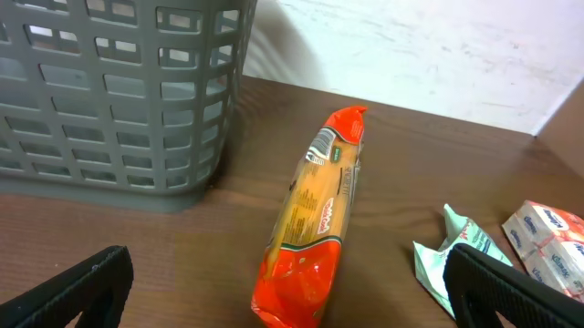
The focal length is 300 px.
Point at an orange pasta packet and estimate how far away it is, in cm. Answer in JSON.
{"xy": [303, 251], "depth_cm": 22.6}
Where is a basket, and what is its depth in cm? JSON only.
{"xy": [120, 67], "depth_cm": 17.7}
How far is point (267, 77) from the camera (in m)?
0.60
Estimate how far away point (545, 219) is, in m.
0.32
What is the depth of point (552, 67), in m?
0.55
